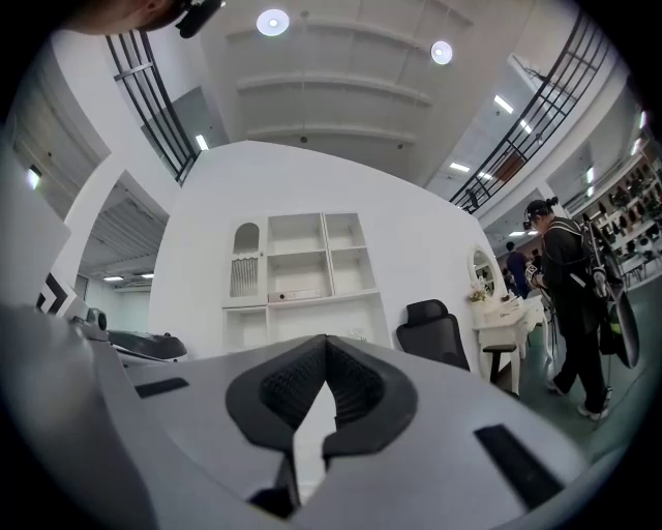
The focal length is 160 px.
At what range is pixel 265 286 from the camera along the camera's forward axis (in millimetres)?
906

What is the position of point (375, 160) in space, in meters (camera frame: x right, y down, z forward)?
(1.592, -3.517, 4.808)

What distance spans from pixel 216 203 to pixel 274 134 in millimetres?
4135

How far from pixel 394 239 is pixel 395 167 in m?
5.091

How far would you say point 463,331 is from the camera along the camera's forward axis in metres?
1.136

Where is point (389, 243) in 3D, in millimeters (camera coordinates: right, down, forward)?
(548, -165, 1396)

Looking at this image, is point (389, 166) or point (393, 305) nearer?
point (393, 305)

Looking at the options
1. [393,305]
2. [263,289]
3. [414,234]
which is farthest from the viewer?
[414,234]

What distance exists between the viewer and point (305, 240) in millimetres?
1338

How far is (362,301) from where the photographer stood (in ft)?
3.908

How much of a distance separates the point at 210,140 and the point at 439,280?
623.9cm

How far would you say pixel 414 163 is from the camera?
475.0 cm

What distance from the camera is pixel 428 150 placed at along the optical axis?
13.651 ft

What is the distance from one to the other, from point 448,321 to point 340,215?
122.2 centimetres

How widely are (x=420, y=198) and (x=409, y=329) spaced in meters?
1.569

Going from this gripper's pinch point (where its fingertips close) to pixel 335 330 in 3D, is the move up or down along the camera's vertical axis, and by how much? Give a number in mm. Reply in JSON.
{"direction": "down", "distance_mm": 456}

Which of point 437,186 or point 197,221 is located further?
point 437,186

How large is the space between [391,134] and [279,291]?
5773 millimetres

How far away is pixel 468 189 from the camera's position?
11.395ft

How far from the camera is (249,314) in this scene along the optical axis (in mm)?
1070

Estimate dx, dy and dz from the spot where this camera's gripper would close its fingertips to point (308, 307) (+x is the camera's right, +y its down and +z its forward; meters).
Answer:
(-0.155, 0.295, 1.033)

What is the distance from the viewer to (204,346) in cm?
89.1

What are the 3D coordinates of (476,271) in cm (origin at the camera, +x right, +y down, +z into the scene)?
(167.3, 11.7, 140.8)

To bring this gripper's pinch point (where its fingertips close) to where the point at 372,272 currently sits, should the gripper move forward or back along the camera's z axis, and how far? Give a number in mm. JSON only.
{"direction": "forward", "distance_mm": 914}

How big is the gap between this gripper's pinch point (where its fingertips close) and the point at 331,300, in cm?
91.2

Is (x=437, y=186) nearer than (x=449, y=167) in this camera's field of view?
No

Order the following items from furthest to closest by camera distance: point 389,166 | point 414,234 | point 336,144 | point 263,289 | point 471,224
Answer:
1. point 389,166
2. point 336,144
3. point 471,224
4. point 414,234
5. point 263,289
